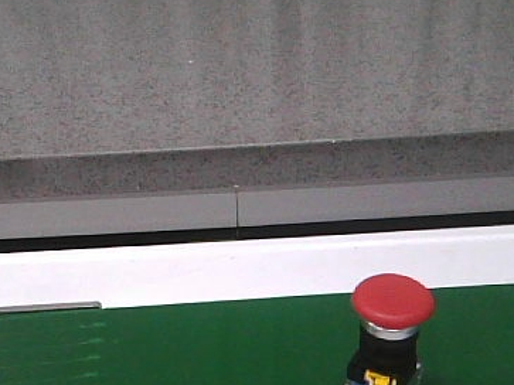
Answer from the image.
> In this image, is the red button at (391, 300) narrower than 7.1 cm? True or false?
true
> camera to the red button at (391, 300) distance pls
The depth at the red button at (391, 300) is 34.0 cm.
